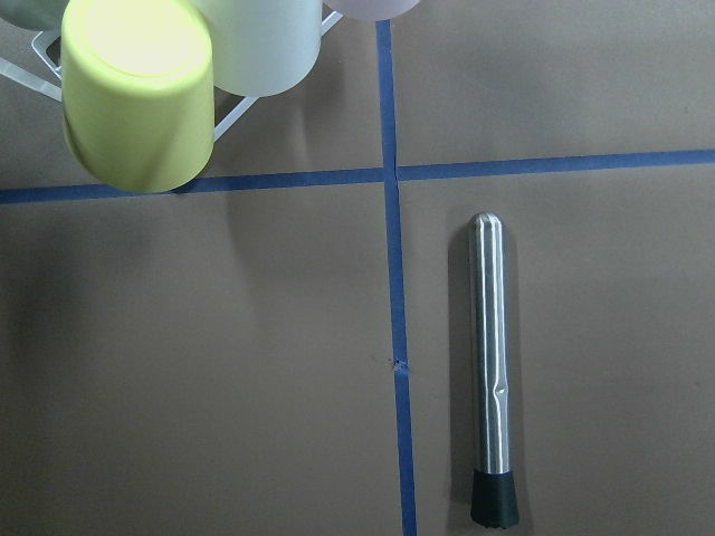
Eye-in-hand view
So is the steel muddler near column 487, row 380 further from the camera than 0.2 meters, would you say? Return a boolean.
true
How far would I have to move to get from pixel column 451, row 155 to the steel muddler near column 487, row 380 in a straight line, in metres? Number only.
0.153
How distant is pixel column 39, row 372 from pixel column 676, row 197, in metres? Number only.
0.458
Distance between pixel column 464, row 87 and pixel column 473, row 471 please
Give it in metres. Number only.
0.266
